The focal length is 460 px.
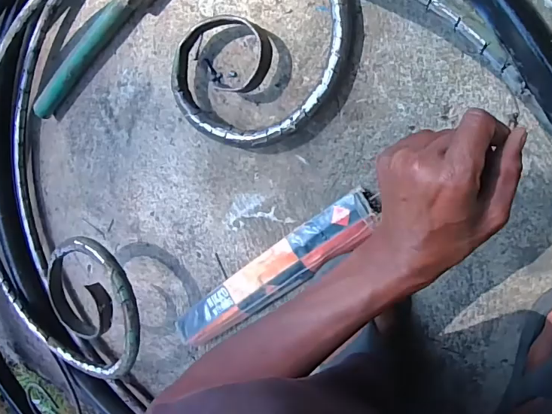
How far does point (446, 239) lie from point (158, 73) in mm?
413

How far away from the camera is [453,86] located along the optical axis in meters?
0.42

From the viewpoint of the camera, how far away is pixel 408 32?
1.410 feet

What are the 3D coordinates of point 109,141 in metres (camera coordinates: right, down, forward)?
(-0.227, -0.085, 0.589)

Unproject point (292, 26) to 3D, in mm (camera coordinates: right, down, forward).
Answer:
(10, -193, 472)

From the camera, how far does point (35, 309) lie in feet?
2.19

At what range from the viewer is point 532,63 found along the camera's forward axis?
30.9cm

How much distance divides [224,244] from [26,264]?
36.0cm

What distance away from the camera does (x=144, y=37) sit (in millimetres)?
541

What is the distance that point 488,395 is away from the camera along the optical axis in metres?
0.48

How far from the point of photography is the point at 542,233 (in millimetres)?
421

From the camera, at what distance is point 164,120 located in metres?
0.55

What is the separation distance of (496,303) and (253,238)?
0.935 ft

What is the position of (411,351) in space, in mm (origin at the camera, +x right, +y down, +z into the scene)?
(146, 163, 485)

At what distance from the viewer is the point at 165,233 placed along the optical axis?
1.906ft
